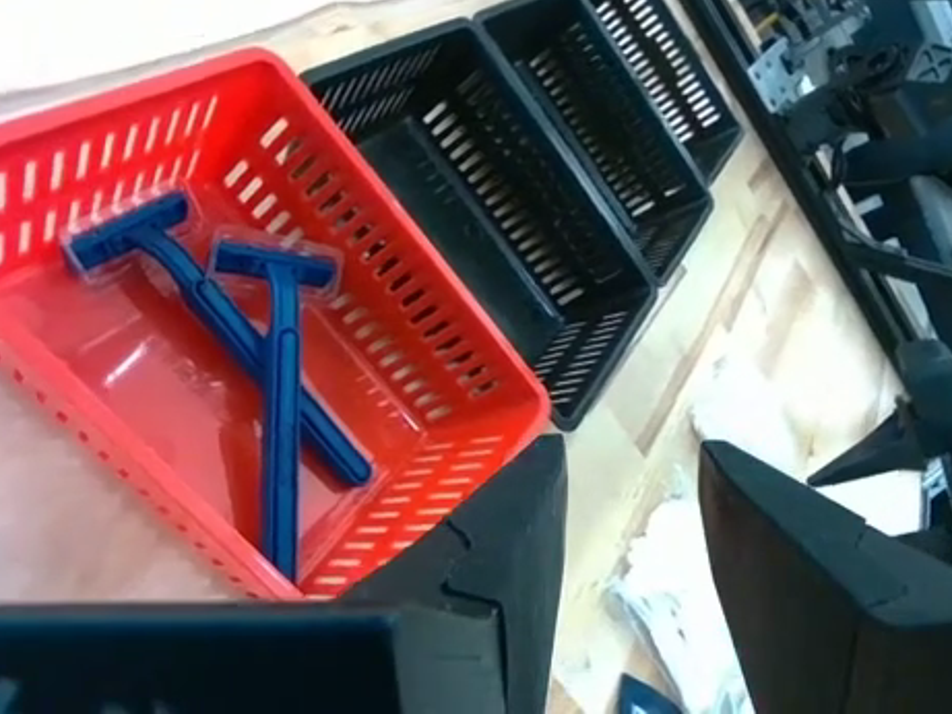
- Estimate the gripper-frame move that brings the fingertips to the red basket @ (217, 133). (Unit: cm) Count right and up and forward as positive.
= (-12.4, 4.8, 12.6)
- Estimate the gripper-frame move that brings the fingertips to the black basket @ (428, 102). (Unit: cm) Count right and up and forward as positive.
= (-7.9, 5.8, 23.6)
